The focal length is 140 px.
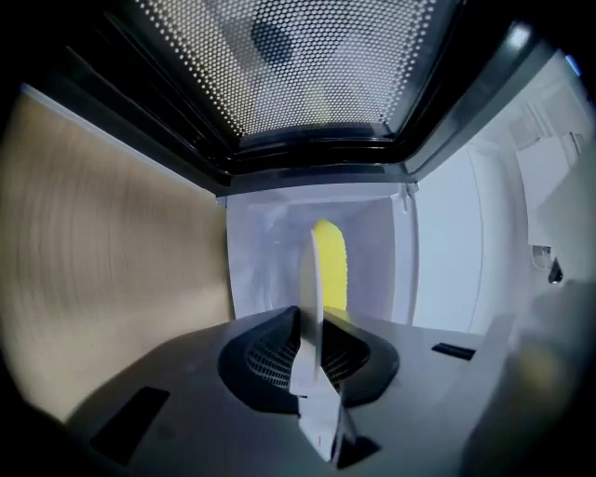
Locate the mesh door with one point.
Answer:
(306, 66)

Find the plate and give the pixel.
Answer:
(308, 289)

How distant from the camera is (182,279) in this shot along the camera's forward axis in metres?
0.100

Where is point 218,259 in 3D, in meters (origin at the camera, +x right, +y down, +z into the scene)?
(-0.097, 0.027, 0.152)

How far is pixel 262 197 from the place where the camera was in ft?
0.487

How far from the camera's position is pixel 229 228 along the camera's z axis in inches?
6.08

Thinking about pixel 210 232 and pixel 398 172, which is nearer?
pixel 398 172

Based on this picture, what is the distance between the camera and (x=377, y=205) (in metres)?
0.149

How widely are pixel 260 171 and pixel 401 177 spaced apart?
129mm

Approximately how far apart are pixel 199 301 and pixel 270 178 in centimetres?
13.7

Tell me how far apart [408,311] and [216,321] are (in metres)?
0.227

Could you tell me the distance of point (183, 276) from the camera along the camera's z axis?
0.333ft

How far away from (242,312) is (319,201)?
16.3 centimetres

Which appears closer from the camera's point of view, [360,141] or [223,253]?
[360,141]

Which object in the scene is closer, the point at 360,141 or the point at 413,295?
the point at 360,141

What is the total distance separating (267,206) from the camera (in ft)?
0.527

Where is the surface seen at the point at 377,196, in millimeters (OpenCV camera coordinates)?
(84, -45, 139)

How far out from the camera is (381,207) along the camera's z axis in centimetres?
14.7

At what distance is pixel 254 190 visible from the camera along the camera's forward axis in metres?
0.134

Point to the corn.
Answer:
(332, 269)
